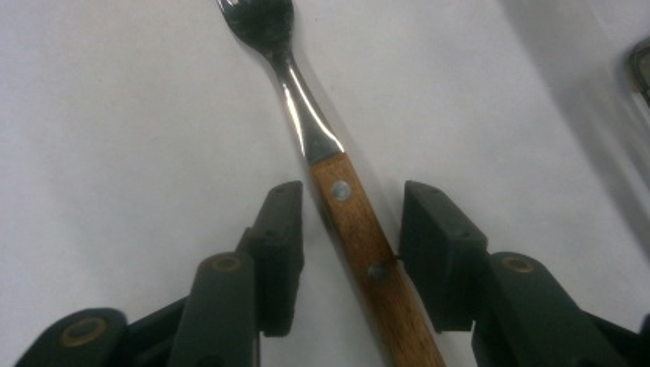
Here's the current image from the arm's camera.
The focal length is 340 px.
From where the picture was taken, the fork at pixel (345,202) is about 0.103 metres away.
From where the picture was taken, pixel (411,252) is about 0.098 metres away.
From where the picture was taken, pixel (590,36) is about 0.114 metres away.
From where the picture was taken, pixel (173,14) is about 0.121 metres away.
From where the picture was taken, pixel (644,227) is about 0.111 metres away.
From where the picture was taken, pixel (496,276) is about 0.062 metres away.
